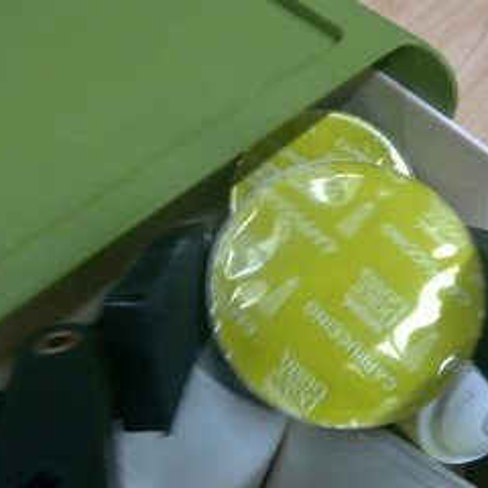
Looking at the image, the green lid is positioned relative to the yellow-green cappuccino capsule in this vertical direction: up.
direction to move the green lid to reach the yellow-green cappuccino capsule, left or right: right
